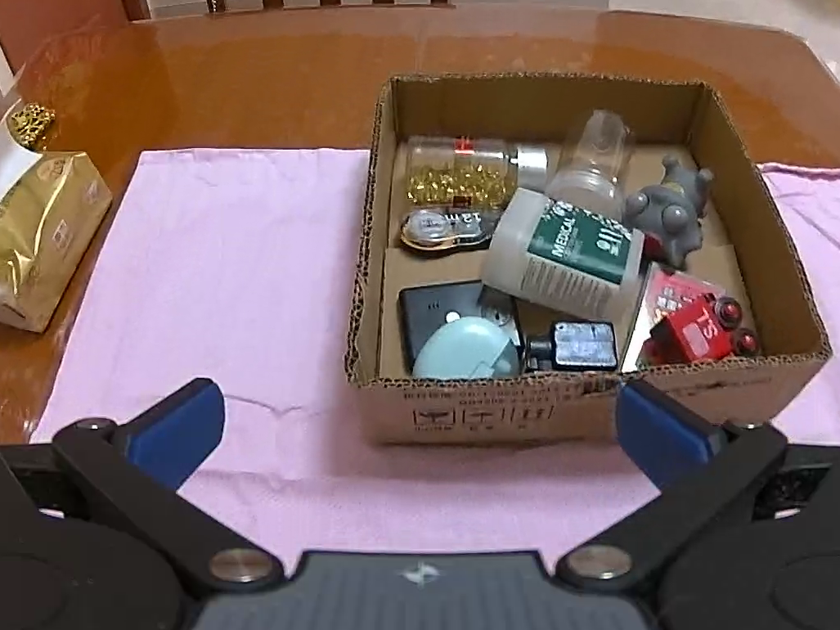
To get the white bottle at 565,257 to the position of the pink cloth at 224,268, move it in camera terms 21.2 cm left, 1.0 cm down and 8.7 cm forward.
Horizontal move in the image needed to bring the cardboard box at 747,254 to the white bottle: left.
